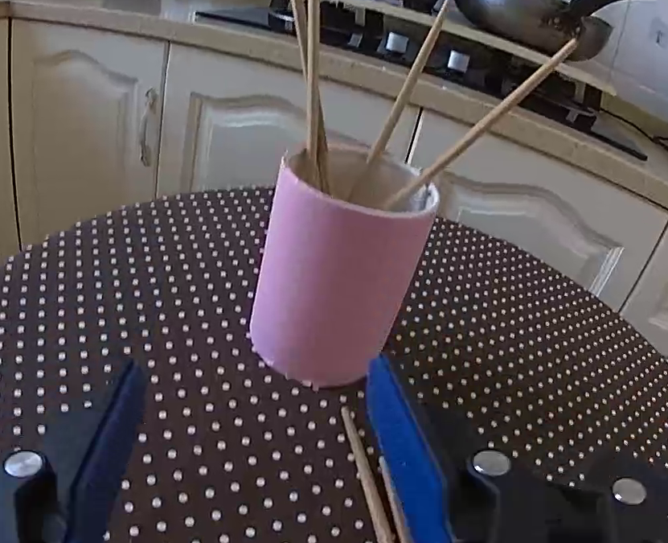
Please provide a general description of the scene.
The photo shows a kitchen in which a round table with a dark, white-dotted covering holds a pink cylindrical container with several thin sticks standing in it. More sticks lie on the table between the blue-padded fingers of a gripper. Pale cabinets, a countertop and a gas stove with a pan are visible in the background.
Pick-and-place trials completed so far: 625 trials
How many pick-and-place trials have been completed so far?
A total of 625 trials have been completed so far.
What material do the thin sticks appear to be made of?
The sticks appear to be made of wood or bamboo.
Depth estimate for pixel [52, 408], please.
It's 20.3 centimetres away.
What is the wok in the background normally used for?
Cooking or frying food
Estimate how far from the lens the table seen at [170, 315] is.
Estimated at 28.0 centimetres.
